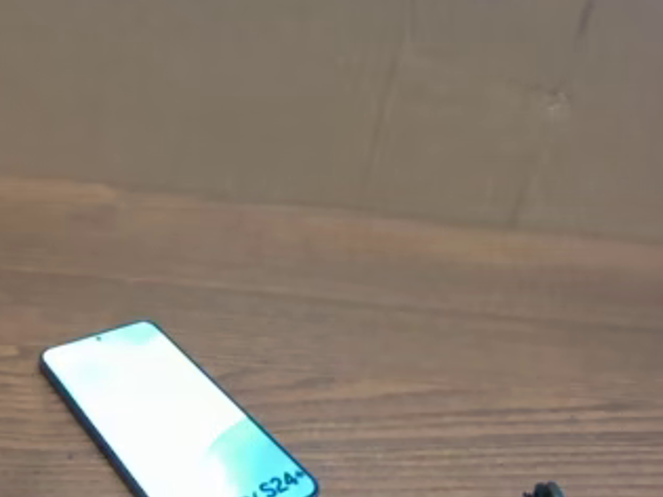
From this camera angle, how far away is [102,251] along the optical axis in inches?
19.15

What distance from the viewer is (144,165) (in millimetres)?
599

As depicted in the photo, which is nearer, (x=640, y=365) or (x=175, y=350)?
(x=175, y=350)

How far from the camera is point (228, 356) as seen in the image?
405 mm

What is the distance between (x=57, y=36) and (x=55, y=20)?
0.01 meters

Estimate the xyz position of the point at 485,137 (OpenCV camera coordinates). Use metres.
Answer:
(0.130, -0.096, 0.643)

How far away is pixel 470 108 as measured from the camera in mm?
629

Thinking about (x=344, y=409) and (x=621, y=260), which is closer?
(x=344, y=409)

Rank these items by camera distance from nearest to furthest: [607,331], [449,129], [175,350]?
1. [175,350]
2. [607,331]
3. [449,129]

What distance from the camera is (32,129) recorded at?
567 mm

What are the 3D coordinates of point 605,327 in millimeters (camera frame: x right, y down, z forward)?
(194, 58, 538)

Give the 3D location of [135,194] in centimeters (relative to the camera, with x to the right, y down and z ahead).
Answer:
(-17.2, -4.8, 58.5)

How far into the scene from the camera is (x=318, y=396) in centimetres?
39.1

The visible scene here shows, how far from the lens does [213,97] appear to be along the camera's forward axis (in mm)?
584

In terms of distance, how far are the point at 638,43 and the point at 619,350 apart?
0.895ft

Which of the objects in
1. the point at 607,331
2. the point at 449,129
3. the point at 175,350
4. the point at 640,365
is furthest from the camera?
the point at 449,129

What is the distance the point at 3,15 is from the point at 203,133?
19.0cm

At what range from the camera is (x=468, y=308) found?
0.52 m

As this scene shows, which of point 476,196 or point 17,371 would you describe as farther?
point 476,196

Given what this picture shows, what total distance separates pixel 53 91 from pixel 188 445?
36.9cm

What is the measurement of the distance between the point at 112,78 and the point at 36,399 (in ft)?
1.04

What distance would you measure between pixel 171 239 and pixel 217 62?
0.517 feet

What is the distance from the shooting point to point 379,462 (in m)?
0.35
